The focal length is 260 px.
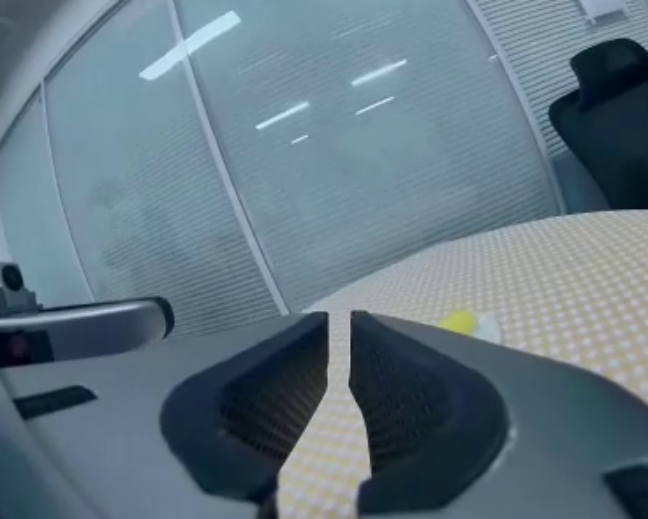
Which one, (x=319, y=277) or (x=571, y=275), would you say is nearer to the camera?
(x=571, y=275)

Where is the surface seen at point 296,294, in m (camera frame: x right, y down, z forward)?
(-0.099, 0.130, 0.997)

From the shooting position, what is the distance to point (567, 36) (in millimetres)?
529

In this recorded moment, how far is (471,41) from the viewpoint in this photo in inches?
24.64

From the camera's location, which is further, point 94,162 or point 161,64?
point 94,162

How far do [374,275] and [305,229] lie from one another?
28.8 cm

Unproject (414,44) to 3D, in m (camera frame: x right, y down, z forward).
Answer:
(0.307, -0.702, 0.665)

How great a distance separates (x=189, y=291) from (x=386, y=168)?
36.18 inches

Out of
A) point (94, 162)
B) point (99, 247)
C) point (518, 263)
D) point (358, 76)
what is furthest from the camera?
point (99, 247)

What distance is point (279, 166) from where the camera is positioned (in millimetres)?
867

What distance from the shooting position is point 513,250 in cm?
50.9

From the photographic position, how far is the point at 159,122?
34.99 inches

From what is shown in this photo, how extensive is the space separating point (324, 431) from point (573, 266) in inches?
17.76

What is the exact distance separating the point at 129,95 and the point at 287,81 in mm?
760

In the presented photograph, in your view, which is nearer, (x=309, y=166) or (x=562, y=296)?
(x=562, y=296)

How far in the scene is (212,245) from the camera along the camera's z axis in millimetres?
996

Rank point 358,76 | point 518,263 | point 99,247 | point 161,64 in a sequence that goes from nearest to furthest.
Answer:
point 518,263, point 358,76, point 161,64, point 99,247

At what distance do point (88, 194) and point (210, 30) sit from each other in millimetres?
982

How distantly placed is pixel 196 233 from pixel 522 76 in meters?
1.342

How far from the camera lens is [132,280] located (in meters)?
1.136

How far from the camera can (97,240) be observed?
44.23 inches

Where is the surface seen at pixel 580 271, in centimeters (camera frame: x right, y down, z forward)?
(40.0, 4.6, 32.9)

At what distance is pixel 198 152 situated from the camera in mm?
896
